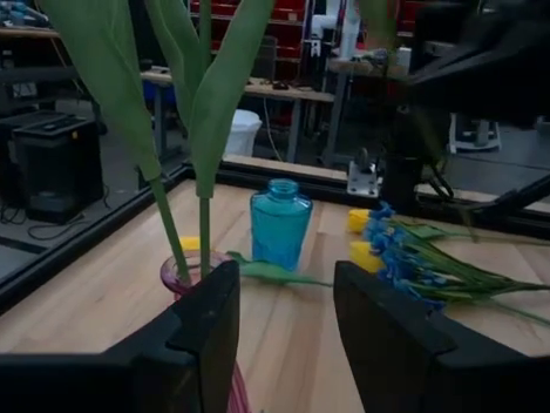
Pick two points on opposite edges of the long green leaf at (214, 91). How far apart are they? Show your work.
Actual span ≈ 1.6 cm
Opposite edges: (199, 86), (238, 99)
Span in pixels = √((238 − 199)² + (99 − 86)²) = 41 px
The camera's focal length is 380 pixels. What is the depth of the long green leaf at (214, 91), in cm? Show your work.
Distance = focal length × actual span / span in pixels = 380 × 1.6 / 41 = 14.8 cm
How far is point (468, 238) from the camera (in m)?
0.553
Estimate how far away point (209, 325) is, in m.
0.068
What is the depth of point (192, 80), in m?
0.154
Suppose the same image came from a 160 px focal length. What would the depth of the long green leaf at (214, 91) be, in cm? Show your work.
Distance = focal length × actual span / span in pixels = 160 × 1.6 / 41 = 6.2 cm
